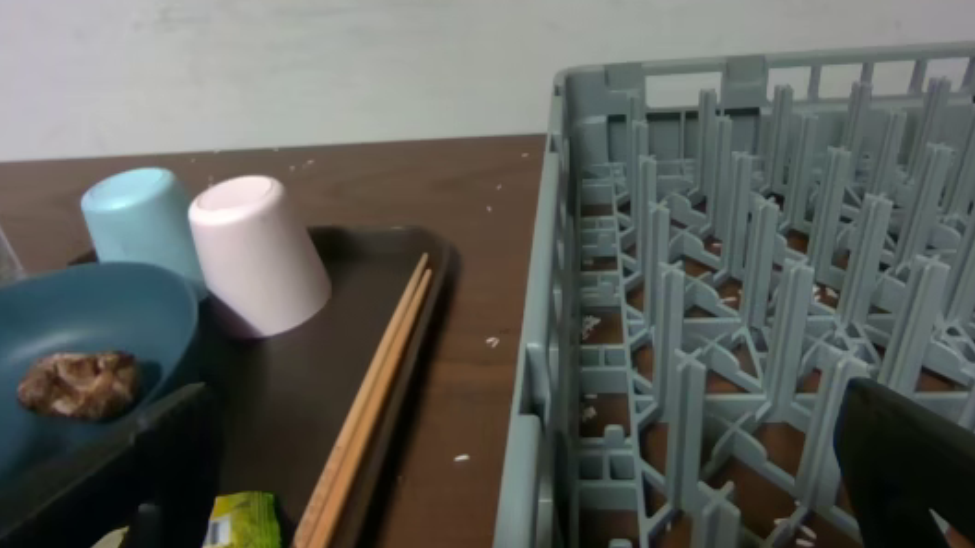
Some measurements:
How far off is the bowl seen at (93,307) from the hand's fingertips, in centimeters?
38.8
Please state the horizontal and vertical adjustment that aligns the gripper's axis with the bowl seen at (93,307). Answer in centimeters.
left 27.6, then down 13.4
